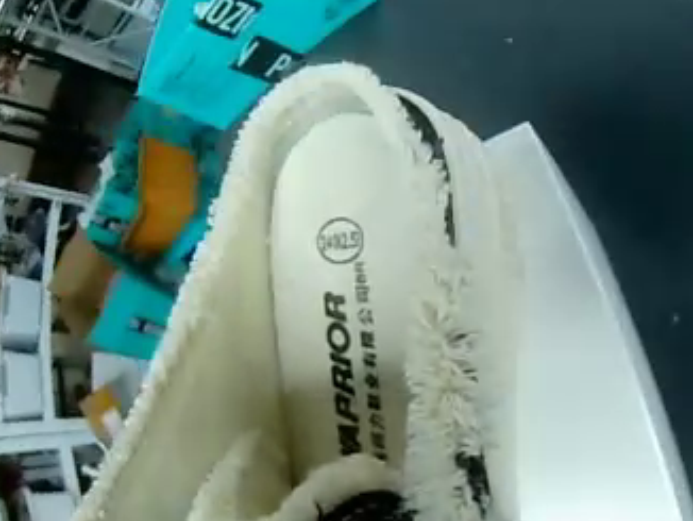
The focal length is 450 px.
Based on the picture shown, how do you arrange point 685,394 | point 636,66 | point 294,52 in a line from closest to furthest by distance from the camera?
point 685,394, point 636,66, point 294,52

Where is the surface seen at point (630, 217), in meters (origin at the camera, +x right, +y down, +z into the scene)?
(0.187, -0.038, 0.263)

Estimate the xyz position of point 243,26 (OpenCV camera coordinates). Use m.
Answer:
(-0.145, -0.286, 0.489)

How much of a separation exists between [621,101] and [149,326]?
1.690 metres

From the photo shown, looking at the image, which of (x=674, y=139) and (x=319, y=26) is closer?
(x=674, y=139)

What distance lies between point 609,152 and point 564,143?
0.036 m

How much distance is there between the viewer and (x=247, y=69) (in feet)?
1.804

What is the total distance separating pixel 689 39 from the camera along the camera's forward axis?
258 millimetres

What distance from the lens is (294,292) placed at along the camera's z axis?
0.122m

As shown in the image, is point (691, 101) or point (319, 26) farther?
point (319, 26)

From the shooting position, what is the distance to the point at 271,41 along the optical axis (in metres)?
0.522

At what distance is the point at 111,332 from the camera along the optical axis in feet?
4.842

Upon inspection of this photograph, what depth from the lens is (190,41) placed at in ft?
1.584

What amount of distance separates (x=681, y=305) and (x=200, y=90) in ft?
1.922

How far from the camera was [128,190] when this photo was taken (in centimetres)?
150.0

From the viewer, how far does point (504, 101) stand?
1.150ft

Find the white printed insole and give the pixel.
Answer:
(341, 339)

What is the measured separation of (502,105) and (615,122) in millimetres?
97
